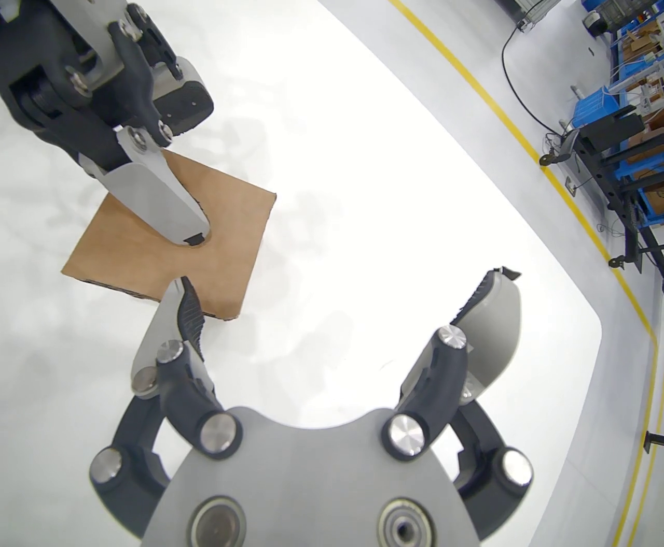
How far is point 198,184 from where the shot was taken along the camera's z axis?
14.2 cm

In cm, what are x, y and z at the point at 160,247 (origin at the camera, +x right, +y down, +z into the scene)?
(-8.2, -1.0, 13.1)

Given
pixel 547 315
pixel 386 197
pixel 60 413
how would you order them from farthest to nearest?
pixel 547 315 > pixel 386 197 > pixel 60 413

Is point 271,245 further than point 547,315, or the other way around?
point 547,315

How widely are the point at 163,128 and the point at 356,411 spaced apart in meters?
0.261

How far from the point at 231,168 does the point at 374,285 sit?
181mm

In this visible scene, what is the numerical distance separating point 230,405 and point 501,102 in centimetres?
222.0

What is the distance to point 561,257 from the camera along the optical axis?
4.692 ft

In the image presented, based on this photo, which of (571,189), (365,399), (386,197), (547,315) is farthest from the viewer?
(571,189)

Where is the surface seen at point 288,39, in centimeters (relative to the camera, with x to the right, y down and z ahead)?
(-3.2, -25.8, 27.0)

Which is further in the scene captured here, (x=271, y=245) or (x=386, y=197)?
(x=386, y=197)

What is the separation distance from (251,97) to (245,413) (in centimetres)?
28.1

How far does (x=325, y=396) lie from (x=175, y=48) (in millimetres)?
364

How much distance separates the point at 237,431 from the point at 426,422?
0.046m

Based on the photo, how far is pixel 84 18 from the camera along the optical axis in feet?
0.218

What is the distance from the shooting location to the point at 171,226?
0.379 feet

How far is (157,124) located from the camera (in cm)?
9.4

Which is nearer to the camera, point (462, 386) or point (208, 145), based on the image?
point (462, 386)

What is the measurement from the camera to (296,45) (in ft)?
0.892

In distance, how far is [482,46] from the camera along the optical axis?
62.73 inches

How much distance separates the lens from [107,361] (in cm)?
18.4

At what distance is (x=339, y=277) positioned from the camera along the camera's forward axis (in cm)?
25.1

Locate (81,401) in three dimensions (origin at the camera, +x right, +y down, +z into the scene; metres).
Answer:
(-0.173, 0.100, 0.176)
